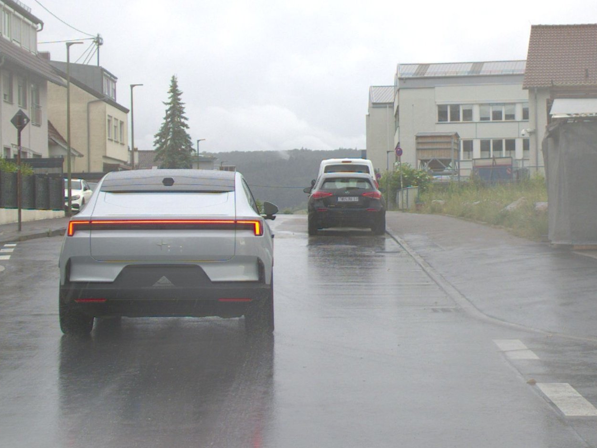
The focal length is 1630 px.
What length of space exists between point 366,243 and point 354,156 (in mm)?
6866

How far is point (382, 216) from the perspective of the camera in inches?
1461

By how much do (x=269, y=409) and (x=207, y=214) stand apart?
1773 mm

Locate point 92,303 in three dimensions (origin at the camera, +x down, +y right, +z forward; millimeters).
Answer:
(685, -1779, 14150)

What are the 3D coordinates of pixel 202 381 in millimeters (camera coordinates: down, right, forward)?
(1349, -830, 14152)

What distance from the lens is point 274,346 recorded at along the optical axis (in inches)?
563

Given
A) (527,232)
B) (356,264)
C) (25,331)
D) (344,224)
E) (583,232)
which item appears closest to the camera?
(25,331)

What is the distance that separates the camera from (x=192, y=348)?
14.1 meters

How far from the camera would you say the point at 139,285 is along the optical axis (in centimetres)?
1411

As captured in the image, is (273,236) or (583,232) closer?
(273,236)

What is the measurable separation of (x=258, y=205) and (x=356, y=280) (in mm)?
22931

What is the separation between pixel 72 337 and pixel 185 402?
3.84 ft

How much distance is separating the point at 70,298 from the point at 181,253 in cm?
105

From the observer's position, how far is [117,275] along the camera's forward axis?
557 inches

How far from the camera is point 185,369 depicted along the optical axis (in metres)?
14.1

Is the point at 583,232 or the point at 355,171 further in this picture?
the point at 355,171

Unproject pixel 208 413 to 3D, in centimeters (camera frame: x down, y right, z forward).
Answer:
(162, -78, 1411)

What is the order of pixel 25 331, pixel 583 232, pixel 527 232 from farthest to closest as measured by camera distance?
pixel 527 232 > pixel 583 232 > pixel 25 331

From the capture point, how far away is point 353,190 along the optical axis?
36.8 metres

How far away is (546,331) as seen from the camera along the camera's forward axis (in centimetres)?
1508

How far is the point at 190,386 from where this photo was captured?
14.0m

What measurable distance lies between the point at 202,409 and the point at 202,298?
0.95 m
